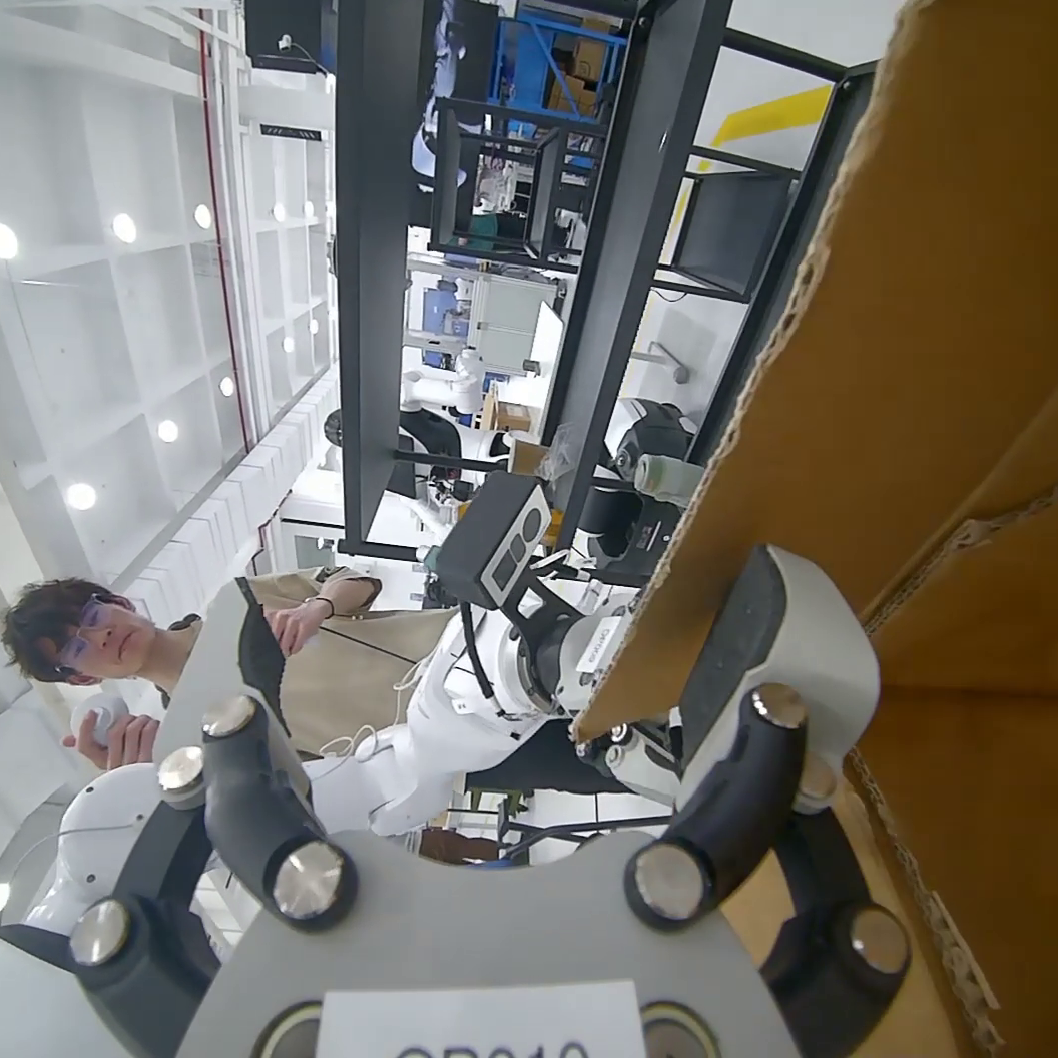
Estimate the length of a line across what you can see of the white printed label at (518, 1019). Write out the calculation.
Real size ~ 3.2 cm
Endpoints: (321, 1019), (640, 1019)
Size in pixels = 640 - 321 = 319 px
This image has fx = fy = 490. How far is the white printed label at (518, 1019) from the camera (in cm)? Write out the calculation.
Distance = focal length * real size / size in pixels = 490 * 3.2 / 319 = 4.9 cm
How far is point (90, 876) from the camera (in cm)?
34.2
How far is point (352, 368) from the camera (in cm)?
56.6
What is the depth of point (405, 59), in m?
0.546
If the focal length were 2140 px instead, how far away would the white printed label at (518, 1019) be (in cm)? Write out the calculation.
Distance = focal length * real size / size in pixels = 2140 * 3.2 / 319 = 21.5 cm
